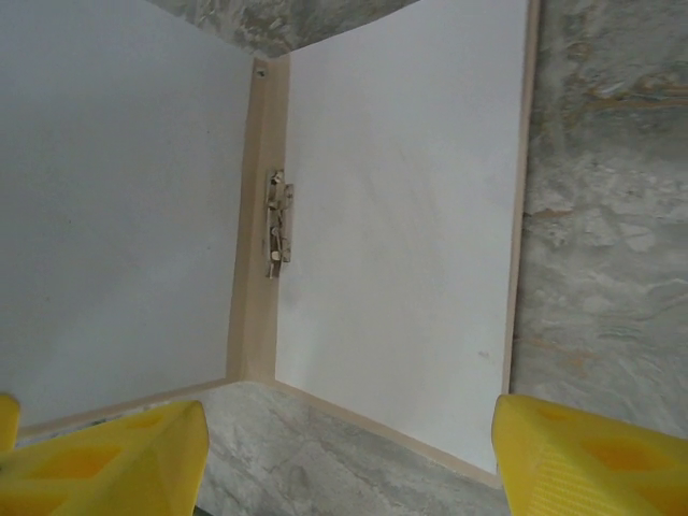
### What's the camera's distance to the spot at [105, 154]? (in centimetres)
About 28 centimetres.

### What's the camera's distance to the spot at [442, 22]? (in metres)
About 0.27 metres.

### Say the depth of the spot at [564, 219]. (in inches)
About 9 inches.

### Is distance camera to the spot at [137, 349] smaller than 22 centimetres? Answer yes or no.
No.

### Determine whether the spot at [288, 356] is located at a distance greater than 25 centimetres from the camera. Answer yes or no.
Yes.

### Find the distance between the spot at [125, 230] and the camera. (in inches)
About 12 inches.

